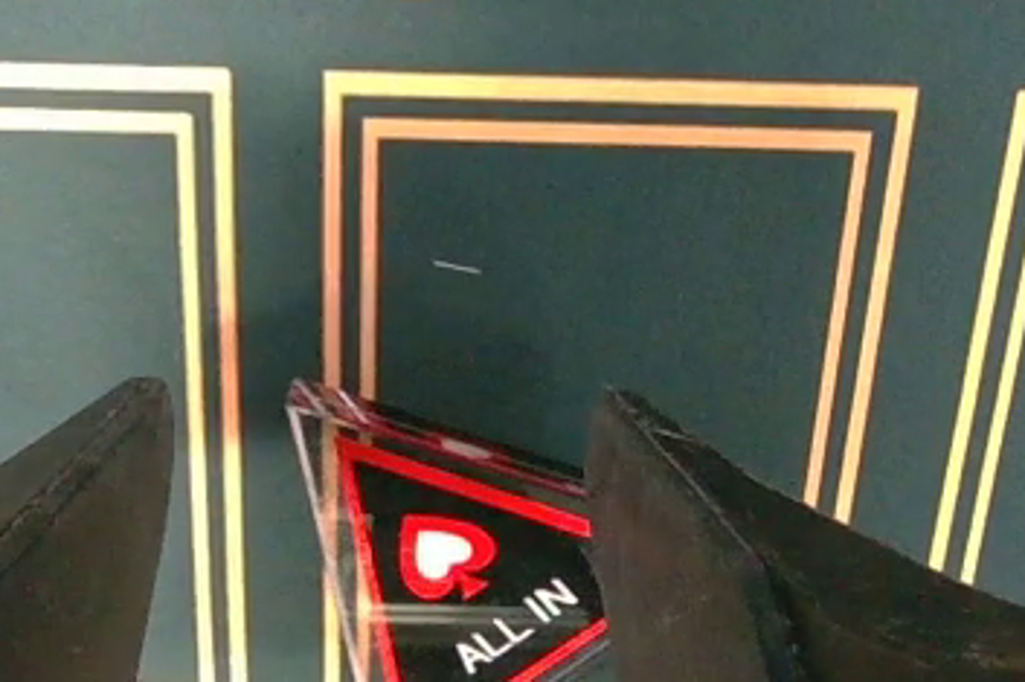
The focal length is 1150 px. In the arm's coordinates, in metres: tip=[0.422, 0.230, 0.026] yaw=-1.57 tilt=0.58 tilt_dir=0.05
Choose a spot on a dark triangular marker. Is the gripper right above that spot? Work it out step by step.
Dark triangular marker: at (454, 532)
Going straight down, the gripper lands at: (383, 364)
Offset right in the picture ≈ 0.011 m
Offset up in the picture ≈ -0.023 m
Picture right, in the arm's axes = (cos(yaw), sin(yaw)) = (cos(-1.57), sin(-1.57)) = (0.001, -1.000)
Picture up, in the arm's axes = (-sin(yaw), cos(yaw)) = (1.000, 0.001)
Move = offset right * picture right + offset up * picture up = 0.011 * (0.001, -1.000) + (-0.023) * (1.000, 0.001) = (-0.023, -0.011) m
New position = tip + move = (0.422, 0.230) + (-0.023, -0.011) = (0.399, 0.219) m
Length of the move = sqrt((-0.023)^2 + (-0.011)^2) = 0.025 m
Lined up (within 0.02 m)? 0.025 >= 0.02, so no
